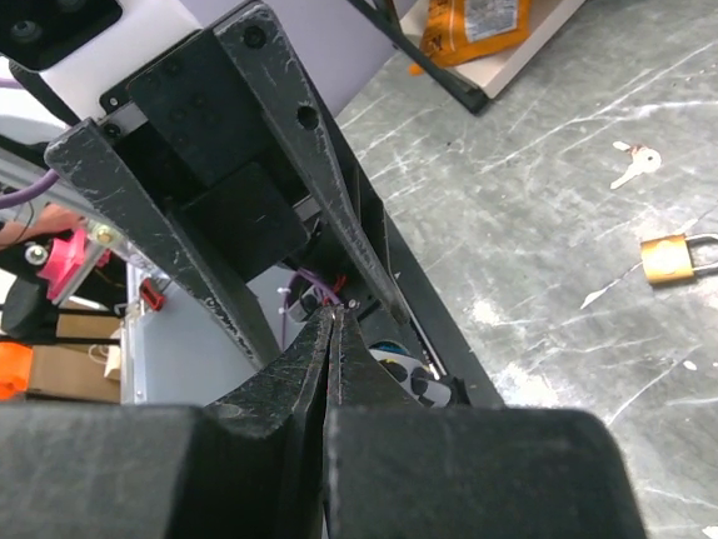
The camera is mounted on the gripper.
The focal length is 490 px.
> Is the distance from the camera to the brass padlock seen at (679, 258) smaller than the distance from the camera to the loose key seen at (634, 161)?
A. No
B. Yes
B. Yes
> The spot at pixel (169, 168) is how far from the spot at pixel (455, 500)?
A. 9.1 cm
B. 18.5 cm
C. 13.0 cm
B. 18.5 cm
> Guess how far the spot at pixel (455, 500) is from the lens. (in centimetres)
3.0 cm
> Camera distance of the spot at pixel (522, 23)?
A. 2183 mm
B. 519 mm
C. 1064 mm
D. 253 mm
B. 519 mm
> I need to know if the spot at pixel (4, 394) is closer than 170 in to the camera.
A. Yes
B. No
A. Yes
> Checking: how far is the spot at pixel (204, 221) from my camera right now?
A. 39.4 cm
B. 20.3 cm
B. 20.3 cm
